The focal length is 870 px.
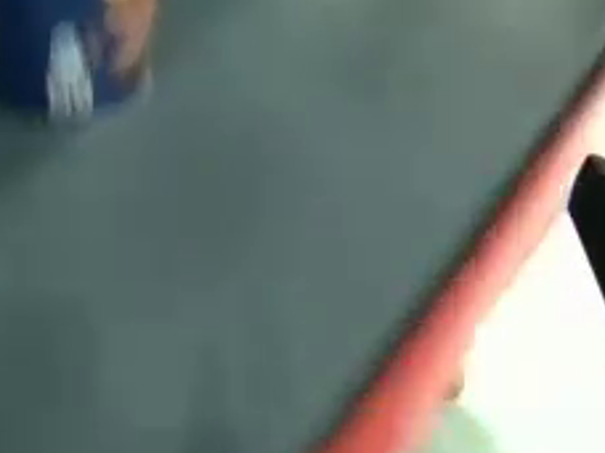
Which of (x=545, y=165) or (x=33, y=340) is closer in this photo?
(x=33, y=340)

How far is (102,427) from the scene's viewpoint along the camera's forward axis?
0.251 m

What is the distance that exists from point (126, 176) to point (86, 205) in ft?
0.062

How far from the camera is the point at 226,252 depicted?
0.294m

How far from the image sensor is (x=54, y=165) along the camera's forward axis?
30.1 centimetres

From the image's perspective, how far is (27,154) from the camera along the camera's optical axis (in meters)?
0.302

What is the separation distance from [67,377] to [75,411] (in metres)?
0.011

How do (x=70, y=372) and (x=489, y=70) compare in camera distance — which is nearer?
(x=70, y=372)

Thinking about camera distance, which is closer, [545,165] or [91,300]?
[91,300]

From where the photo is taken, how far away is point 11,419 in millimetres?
247

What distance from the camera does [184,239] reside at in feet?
0.965

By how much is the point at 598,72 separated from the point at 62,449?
27.2cm

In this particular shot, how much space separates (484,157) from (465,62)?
0.164 ft

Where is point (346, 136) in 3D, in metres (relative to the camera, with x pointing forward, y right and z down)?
(0.333, 0.015, -0.034)

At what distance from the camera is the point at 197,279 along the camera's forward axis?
0.939 feet

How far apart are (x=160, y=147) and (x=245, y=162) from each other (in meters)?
0.032

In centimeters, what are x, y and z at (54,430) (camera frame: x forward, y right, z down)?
(24.8, -7.3, 6.0)

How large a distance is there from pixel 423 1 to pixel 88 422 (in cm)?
23.4

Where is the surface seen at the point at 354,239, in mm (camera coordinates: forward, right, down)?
(307, 17, 5)

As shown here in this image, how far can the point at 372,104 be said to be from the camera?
0.345 m

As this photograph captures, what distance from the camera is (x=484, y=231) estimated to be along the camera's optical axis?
328 millimetres
